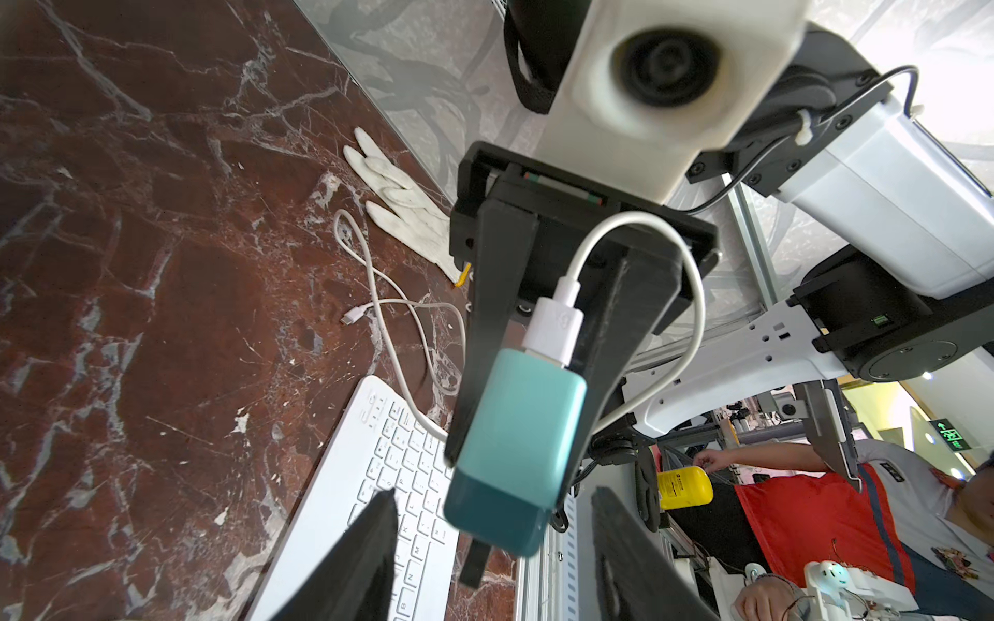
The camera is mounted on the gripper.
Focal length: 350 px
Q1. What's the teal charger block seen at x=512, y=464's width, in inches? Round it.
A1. 1

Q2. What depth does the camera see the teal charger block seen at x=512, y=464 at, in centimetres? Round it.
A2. 9

